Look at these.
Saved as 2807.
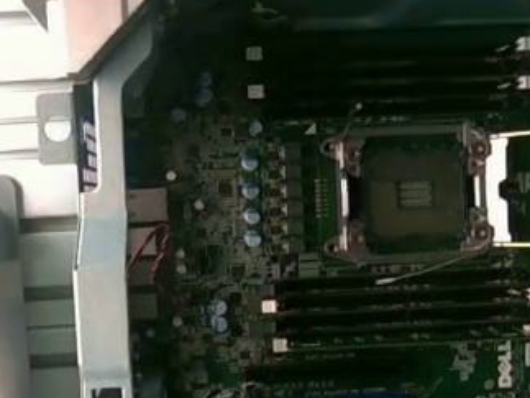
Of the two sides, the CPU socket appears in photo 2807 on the right.
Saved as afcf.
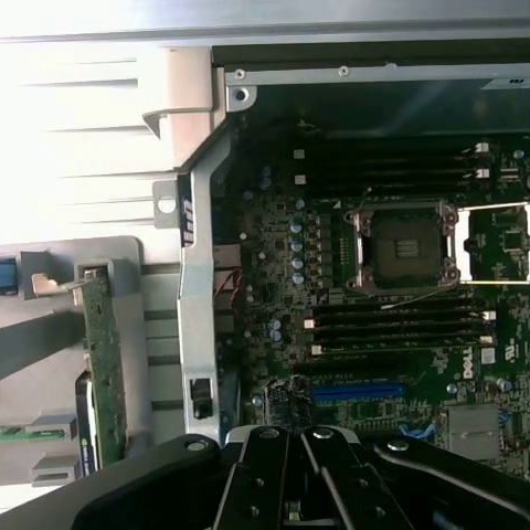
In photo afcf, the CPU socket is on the right.
